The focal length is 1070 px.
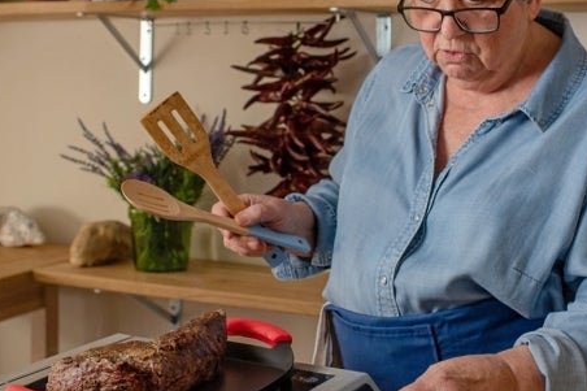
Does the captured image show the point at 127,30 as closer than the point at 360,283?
No

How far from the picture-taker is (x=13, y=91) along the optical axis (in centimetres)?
289

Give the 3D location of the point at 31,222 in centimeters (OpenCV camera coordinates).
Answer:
(-67, 7, 278)

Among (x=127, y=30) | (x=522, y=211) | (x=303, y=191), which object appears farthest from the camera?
(x=127, y=30)

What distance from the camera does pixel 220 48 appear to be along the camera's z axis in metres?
2.56

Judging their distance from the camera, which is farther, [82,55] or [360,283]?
[82,55]

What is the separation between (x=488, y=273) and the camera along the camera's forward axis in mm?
1229

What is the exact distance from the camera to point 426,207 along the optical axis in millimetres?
1311

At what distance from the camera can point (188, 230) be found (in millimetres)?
2451

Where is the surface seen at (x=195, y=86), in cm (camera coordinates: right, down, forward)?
(-24, -26, 259)

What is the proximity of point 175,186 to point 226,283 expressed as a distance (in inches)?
10.2

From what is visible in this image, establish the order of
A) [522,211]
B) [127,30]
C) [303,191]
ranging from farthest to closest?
[127,30]
[303,191]
[522,211]

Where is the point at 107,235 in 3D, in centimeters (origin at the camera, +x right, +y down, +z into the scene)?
(-43, 9, 253)

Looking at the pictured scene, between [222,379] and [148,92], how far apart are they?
170 cm

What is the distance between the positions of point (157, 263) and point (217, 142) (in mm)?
304

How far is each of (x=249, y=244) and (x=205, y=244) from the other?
1233 millimetres

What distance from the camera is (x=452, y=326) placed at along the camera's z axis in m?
1.27

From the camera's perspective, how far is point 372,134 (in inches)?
57.7

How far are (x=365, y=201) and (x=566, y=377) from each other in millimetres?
412

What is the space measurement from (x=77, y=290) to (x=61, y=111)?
1.54 ft

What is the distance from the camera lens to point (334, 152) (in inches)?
88.0

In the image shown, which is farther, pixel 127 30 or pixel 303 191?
pixel 127 30

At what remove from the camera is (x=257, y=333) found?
1162mm
